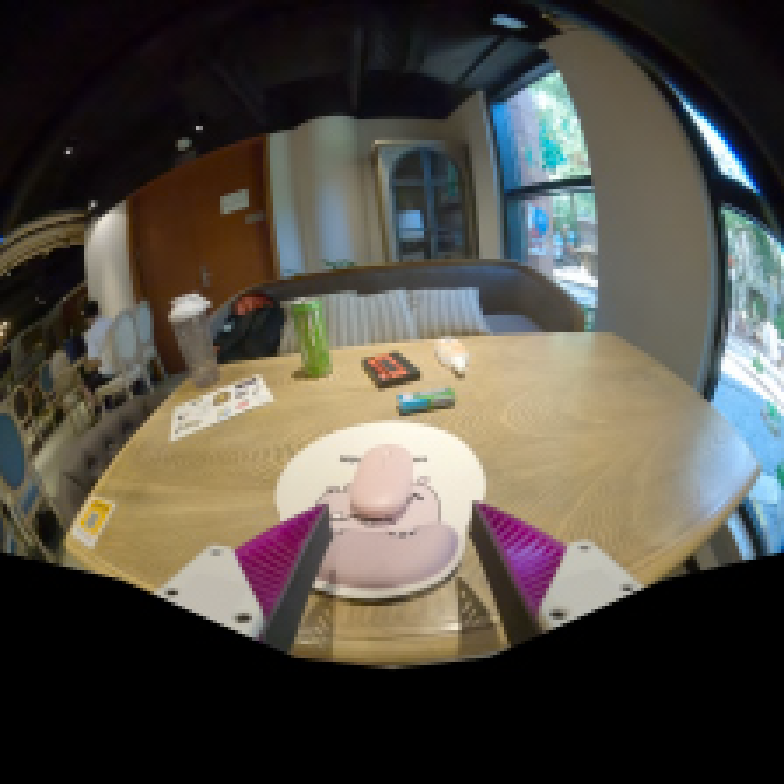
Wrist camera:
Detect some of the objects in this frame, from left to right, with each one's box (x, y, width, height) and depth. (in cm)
- white bottle: [168, 294, 52, 94]; 52.3 cm
- white sticker sheet: [172, 374, 101, 67]; 55.3 cm
- black backpack: [214, 298, 70, 66]; 135.0 cm
- white round mouse pad: [276, 420, 210, 178]; 33.3 cm
- striped pillow: [276, 290, 92, 64]; 135.8 cm
- green can: [290, 298, 42, 80]; 53.5 cm
- pink wrist rest: [318, 525, 140, 63]; 22.9 cm
- pink computer mouse: [350, 444, 63, 74]; 30.1 cm
- striped pillow: [360, 290, 60, 53]; 136.9 cm
- black and red box: [360, 354, 60, 34]; 55.0 cm
- green and blue packet: [396, 388, 59, 28]; 43.6 cm
- striped pillow: [410, 287, 80, 53]; 132.1 cm
- white bottle: [434, 336, 35, 42]; 57.8 cm

